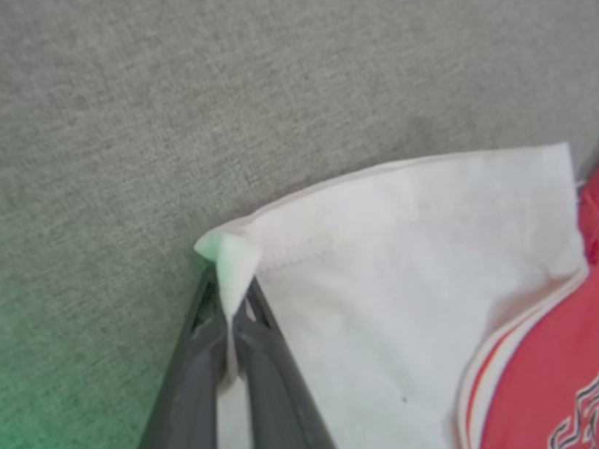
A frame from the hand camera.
Of point (213, 196) and point (482, 264), which sits deeper in the scene? Answer: point (482, 264)
How far is point (387, 382) from the white panel at (408, 274)? Answer: 4.0 cm
how far away is point (72, 118) from the camera in this shot Answer: 8.7 cm
Say whether point (94, 414) sits closer to the lens than point (301, 5) does. Answer yes or no. Answer: yes
Could you estimate how far the white panel at (408, 274) is from the camera? Answer: 14.3 cm
Report the point-to-point distance between point (72, 118) and point (409, 170). Answer: 11.2 cm
how far is point (213, 196) from point (94, 414) in real life Answer: 6.9 cm
How long would a straight line from point (482, 264) to point (301, 5) be? Answer: 12.3 cm
